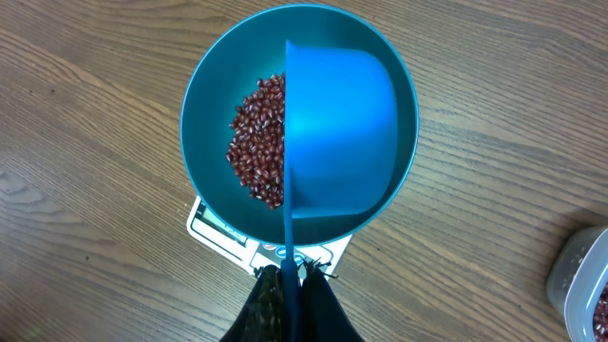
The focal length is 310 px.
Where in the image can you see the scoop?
(338, 123)

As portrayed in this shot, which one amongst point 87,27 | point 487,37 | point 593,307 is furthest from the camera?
point 87,27

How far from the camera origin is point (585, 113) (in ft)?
0.870

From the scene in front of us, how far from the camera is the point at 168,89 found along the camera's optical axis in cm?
34.5

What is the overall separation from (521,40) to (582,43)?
0.048 meters

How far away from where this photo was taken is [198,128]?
24.2 centimetres

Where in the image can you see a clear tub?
(580, 284)

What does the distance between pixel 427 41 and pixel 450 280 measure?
0.226 metres

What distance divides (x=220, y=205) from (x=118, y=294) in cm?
22.3

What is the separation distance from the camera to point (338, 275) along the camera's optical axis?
0.302 m

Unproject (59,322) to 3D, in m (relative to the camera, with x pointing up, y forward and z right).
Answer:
(-0.183, 0.364, -0.289)

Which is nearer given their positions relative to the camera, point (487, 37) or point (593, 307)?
point (593, 307)

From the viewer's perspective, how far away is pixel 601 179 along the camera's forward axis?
0.261 metres

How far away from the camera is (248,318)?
0.061 meters

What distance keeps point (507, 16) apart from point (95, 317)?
21.10 inches

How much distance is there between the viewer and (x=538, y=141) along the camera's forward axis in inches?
10.69

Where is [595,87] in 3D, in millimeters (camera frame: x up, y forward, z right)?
(71, 264, 254)

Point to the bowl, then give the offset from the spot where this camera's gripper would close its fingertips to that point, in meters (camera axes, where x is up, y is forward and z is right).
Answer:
(211, 85), offset (0.101, 0.149, -0.071)

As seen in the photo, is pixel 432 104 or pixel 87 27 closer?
pixel 432 104

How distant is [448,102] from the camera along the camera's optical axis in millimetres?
287
